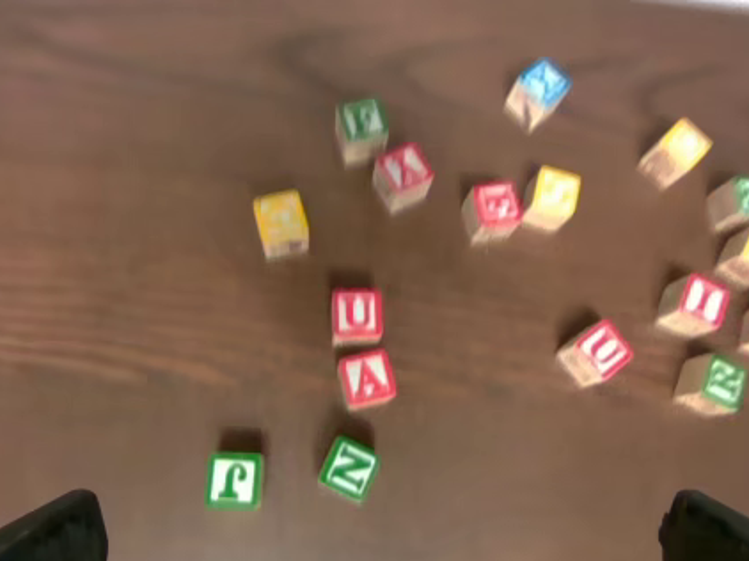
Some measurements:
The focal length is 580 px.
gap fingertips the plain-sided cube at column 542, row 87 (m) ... 0.40
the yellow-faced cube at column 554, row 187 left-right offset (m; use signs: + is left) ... -0.12
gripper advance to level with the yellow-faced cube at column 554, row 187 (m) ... 0.33
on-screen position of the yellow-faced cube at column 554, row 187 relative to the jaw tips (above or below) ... above
